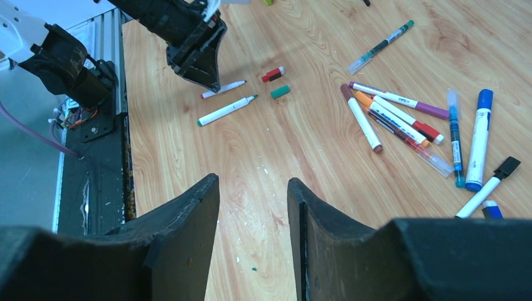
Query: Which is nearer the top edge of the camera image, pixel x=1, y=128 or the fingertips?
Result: pixel x=1, y=128
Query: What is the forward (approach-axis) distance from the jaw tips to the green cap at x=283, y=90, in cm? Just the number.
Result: 27.6
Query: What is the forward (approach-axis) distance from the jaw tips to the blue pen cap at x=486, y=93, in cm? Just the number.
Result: 20.0
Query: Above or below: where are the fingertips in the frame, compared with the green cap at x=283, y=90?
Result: below
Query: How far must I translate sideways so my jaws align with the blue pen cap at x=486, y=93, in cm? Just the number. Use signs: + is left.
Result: -29.9
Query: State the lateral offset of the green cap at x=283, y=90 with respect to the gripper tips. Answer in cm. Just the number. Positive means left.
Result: -3.8
